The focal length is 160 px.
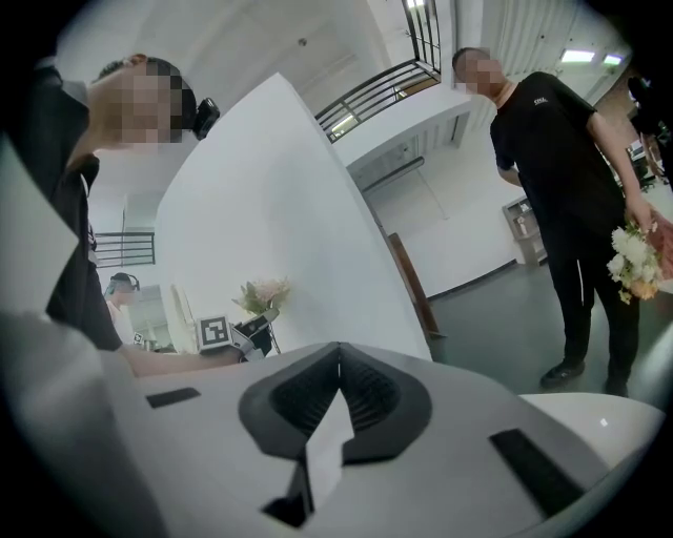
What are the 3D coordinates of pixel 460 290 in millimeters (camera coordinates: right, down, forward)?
(2186, 447, 2404)

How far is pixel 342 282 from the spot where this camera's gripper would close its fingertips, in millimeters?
268

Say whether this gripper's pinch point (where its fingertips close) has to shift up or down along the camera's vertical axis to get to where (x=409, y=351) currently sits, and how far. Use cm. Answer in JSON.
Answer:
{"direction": "down", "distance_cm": 13.9}

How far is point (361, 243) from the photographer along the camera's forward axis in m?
0.347

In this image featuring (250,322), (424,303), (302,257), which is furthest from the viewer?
(424,303)

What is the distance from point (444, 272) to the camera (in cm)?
249.9

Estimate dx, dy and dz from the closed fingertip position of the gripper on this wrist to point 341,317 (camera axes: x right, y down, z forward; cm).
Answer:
(1.6, 7.7, 27.5)

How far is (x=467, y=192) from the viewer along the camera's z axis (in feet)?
7.017

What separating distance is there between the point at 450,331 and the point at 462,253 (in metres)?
1.480

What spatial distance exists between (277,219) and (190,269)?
0.935 m

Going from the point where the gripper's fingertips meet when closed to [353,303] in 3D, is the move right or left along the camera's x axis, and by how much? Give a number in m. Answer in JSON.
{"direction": "right", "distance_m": 0.045}

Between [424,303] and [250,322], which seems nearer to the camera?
[250,322]

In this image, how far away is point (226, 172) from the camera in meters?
0.587

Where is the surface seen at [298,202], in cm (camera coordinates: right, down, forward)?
(-10.9, -17.5, 41.5)

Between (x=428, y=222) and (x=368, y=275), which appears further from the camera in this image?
(x=428, y=222)

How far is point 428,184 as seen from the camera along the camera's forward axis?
2.423 meters

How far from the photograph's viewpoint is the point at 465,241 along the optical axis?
2270mm

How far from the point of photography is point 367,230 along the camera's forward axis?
33.9 centimetres

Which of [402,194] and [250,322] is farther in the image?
[402,194]

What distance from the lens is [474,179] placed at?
2033mm

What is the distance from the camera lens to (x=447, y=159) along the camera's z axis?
7.178ft

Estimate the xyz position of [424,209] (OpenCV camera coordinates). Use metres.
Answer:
(1.537, -0.993, 2.523)

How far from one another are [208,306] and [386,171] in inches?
118.08

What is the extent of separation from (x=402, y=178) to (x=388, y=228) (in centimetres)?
99.3

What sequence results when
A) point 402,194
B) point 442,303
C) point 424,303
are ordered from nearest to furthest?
point 424,303 < point 442,303 < point 402,194

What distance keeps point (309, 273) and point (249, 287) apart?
0.159 m

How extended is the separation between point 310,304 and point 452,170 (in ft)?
10.738
